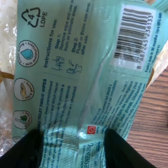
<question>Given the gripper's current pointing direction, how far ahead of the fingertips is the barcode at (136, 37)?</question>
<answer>Around 0.7 cm.</answer>
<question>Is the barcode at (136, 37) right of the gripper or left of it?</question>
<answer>Right.</answer>
